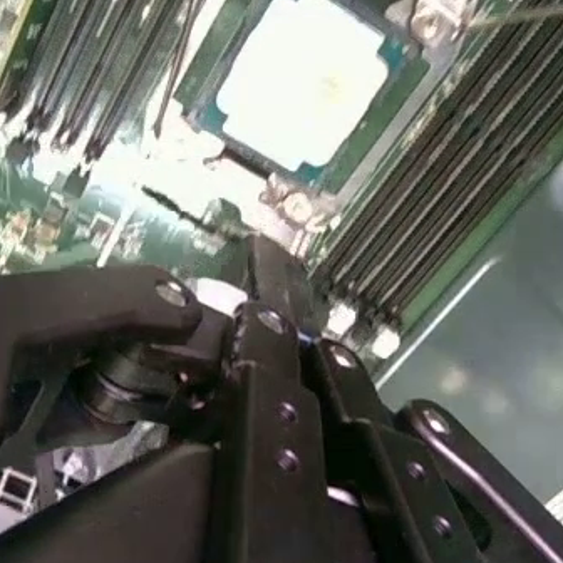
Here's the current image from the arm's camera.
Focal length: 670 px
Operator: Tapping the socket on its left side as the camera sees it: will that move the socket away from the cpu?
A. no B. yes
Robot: B
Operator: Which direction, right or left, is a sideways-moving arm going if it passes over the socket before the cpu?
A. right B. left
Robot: B
